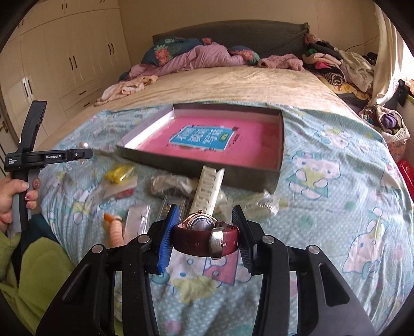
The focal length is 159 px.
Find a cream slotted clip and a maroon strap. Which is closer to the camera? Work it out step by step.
Cream slotted clip: at (209, 190), depth ≈ 18.7 cm
Maroon strap: at (204, 240), depth ≈ 8.1 cm
Depths: 8.1 < 18.7
Closer to the camera: maroon strap
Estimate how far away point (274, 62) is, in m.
1.070
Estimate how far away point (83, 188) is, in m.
0.261
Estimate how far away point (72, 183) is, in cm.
27.5
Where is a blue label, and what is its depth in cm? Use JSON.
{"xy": [201, 137], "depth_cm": 32.3}
